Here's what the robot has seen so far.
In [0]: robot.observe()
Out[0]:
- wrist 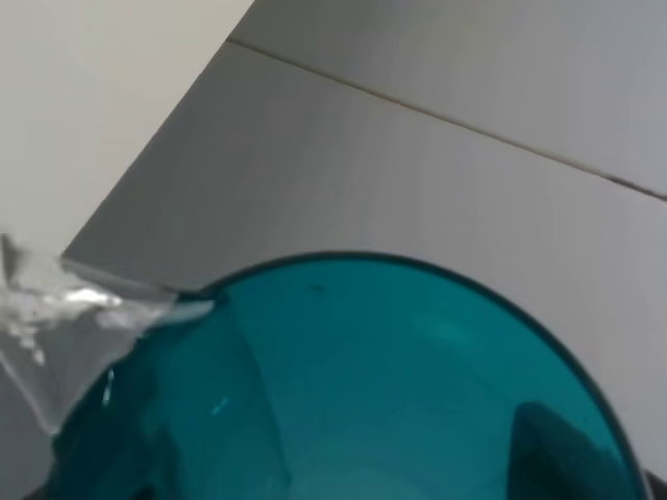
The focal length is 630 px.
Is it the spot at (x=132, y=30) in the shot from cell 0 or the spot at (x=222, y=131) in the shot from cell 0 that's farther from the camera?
The spot at (x=222, y=131) in the shot from cell 0
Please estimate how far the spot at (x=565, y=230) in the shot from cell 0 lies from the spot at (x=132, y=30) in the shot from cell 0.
294mm
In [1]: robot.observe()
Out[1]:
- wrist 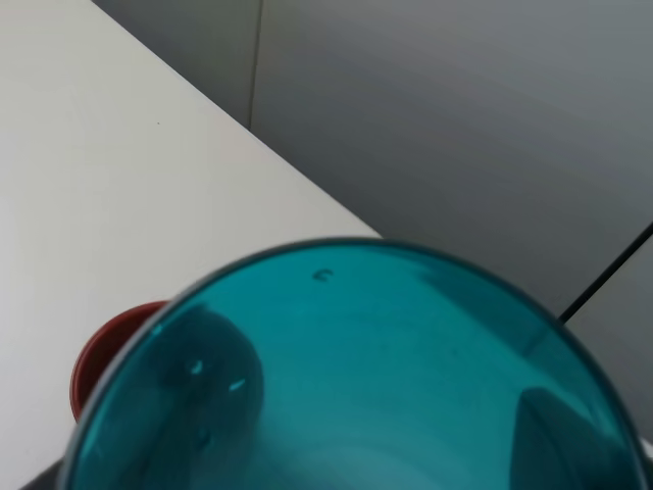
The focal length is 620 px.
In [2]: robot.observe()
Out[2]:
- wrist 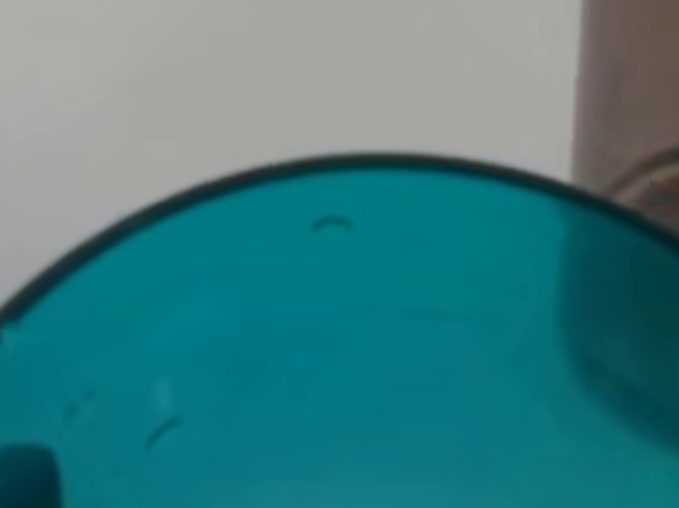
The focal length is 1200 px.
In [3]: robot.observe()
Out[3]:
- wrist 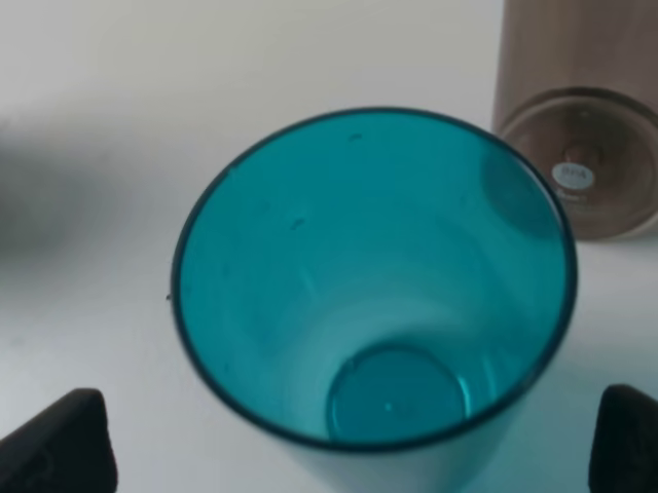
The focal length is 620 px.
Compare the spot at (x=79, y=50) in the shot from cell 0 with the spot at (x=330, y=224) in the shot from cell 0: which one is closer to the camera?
The spot at (x=79, y=50) in the shot from cell 0
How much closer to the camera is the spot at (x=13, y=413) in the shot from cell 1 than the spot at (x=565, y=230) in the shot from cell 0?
77mm
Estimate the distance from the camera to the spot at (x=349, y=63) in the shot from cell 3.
286mm
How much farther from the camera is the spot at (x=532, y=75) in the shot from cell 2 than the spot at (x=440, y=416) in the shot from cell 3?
51mm
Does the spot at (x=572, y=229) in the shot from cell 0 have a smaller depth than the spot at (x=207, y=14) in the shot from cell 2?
No
